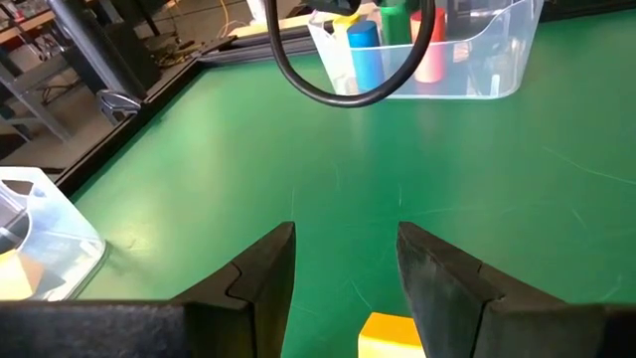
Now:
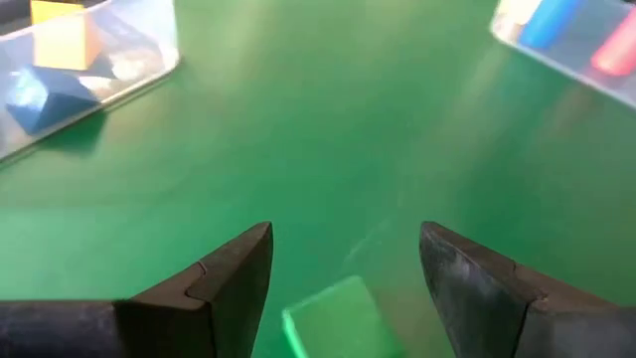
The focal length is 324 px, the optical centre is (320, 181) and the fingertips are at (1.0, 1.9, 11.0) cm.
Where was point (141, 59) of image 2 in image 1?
[79, 258]
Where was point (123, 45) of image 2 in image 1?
[59, 256]
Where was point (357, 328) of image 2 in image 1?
out of view
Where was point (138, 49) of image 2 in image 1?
[74, 253]
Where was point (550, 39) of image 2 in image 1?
[377, 80]
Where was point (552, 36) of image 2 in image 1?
[376, 77]
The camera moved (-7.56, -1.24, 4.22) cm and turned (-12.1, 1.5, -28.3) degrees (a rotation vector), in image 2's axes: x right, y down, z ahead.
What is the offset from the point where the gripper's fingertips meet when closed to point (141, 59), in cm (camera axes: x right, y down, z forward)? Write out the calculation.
In image 1: (79, 258)
Lens distortion: small
With the camera's turn undone = (79, 258) rotated by (12.1, -1.5, 28.3) degrees = (72, 63)
Parallax in x = 72 - 141 = -69 px
Pixels from centre = 72 - 320 = -248 px
Depth = (focal length × move right - pixels from centre × move ahead) / parallax = (324 × (-7.56) - (-248) × 4.22) / (-69) = (-2449.44 - (-1046.56)) / (-69) = -1402.88 / (-69) = 20.3 cm
Right of the camera ≈ -11.3 cm
Down from the camera ≈ -7.8 cm
Offset = (right, down, depth) - fingertips = (-11.3, -7.8, 20.3) - (1.0, 1.9, 11.0) = (-12.3, -9.7, 9.3) cm
Would the fingertips close on that exact spot? no
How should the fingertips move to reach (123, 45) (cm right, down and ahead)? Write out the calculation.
In image 1: (59, 256)
Lens distortion: small
With the camera's turn undone = (59, 256) rotated by (12.1, -1.5, 28.3) degrees = (53, 51)
Parallax in x = 53 - 123 = -70 px
Pixels from centre = 53 - 320 = -267 px
Depth = (focal length × move right - pixels from centre × move ahead) / parallax = (324 × (-7.56) - (-267) × 4.22) / (-70) = (-2449.44 - (-1126.74)) / (-70) = -1322.7 / (-70) = 18.9 cm
Right of the camera ≈ -11.6 cm
Down from the camera ≈ -8.1 cm
Offset = (right, down, depth) - fingertips = (-11.6, -8.1, 18.9) - (1.0, 1.9, 11.0) = (-12.6, -10.0, 7.9) cm
Would the fingertips close on that exact spot? no
